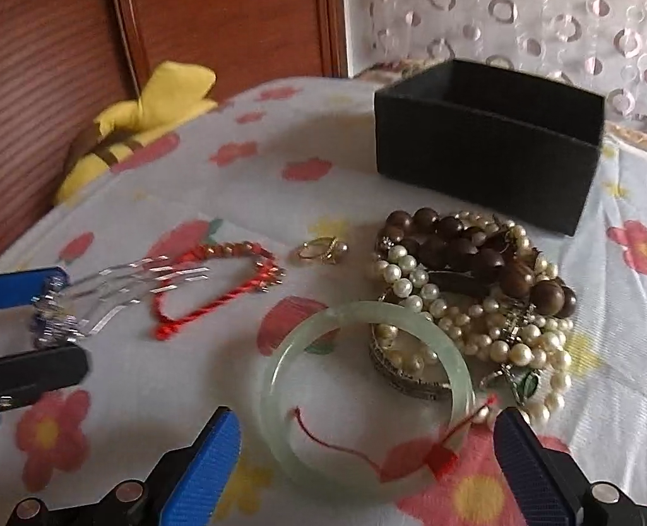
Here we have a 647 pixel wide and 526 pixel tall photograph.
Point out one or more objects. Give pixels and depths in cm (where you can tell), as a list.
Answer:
- box (490,152): 18.4 cm
- bangle (363,398)
- beads (521,355): 11.8 cm
- comb (73,310)

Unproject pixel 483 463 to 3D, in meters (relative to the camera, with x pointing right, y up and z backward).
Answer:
(0.052, -0.065, -0.108)

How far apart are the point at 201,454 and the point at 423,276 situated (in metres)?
0.106

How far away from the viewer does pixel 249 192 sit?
25.1 centimetres

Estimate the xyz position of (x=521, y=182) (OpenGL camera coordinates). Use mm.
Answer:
(103, 46, -186)

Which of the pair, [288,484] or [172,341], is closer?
[288,484]

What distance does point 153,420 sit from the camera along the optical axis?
0.136 metres

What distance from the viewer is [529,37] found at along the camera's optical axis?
151.0cm

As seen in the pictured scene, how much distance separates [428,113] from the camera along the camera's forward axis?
0.190m

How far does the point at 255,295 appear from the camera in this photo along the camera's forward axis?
0.179 meters

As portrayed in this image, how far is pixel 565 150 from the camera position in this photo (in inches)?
6.39

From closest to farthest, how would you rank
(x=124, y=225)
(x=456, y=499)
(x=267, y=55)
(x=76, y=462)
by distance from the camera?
(x=456, y=499), (x=76, y=462), (x=124, y=225), (x=267, y=55)

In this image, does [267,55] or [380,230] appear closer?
[380,230]

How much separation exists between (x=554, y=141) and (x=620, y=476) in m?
0.154

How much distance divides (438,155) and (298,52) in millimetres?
1126

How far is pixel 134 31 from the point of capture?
2.176 feet

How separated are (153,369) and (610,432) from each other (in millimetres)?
187

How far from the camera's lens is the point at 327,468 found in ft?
0.378
